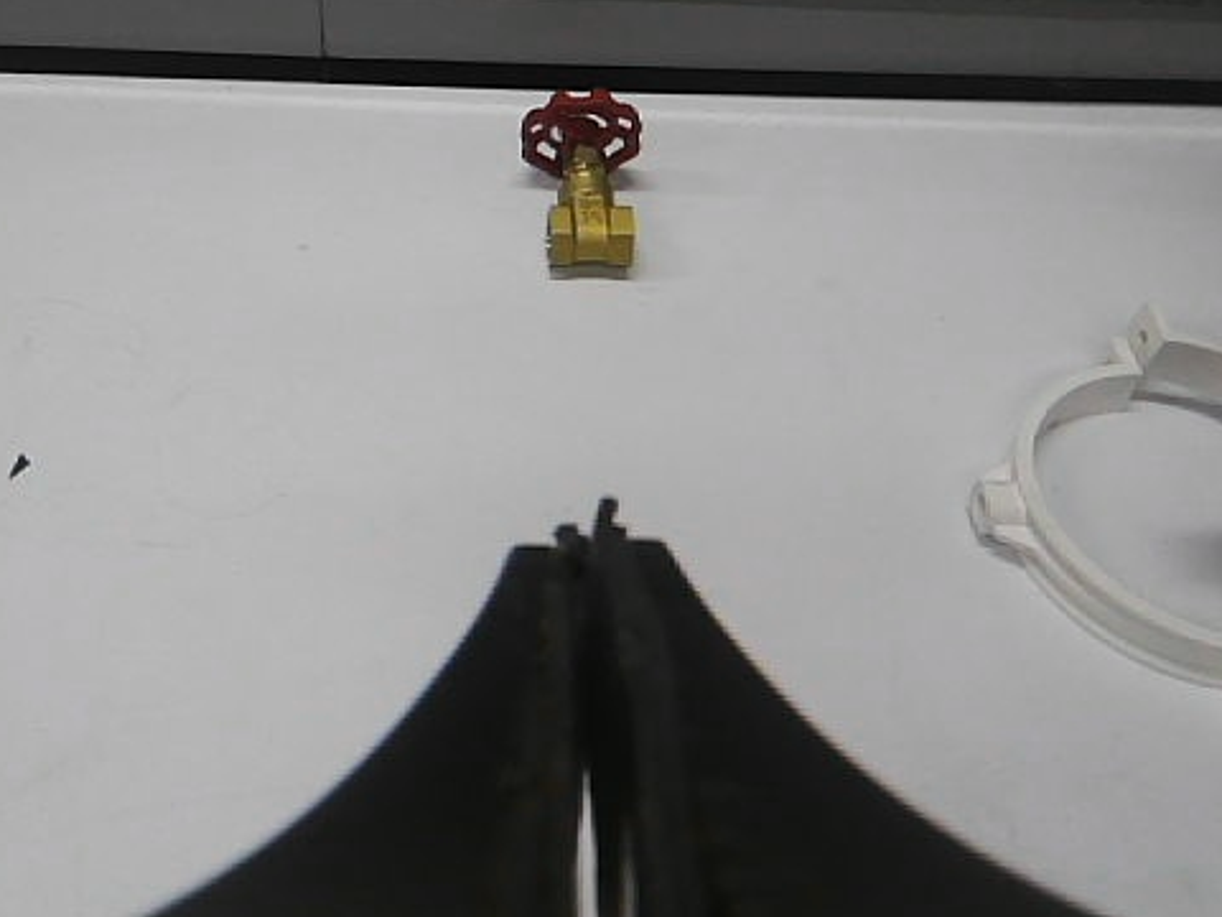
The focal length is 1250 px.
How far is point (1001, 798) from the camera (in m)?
0.36
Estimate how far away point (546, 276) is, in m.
0.50
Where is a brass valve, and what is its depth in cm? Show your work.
Position in the image: (581, 138)
Opposite edges: (581, 95), (581, 271)
Size in the image = 271 - 95 = 176 px
True size: about 7.5 cm
Distance = focal length * true size / size in the image = 1250 * 7.5 / 176 = 53.3 cm
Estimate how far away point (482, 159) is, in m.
0.56
